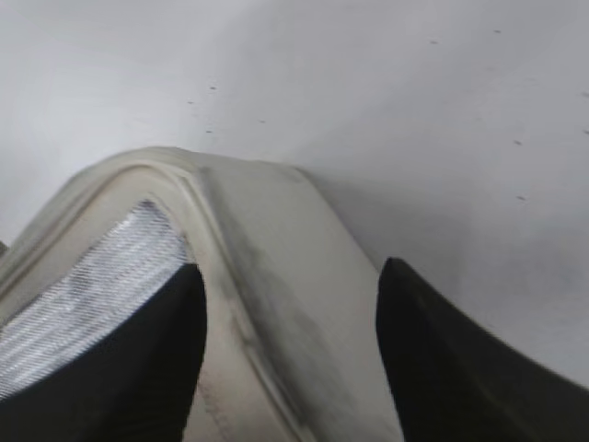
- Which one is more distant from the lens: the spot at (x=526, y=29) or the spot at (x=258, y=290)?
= spot at (x=526, y=29)
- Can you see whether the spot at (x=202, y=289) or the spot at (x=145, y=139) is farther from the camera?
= spot at (x=145, y=139)
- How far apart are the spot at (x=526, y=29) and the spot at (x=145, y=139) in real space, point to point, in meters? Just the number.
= 0.242
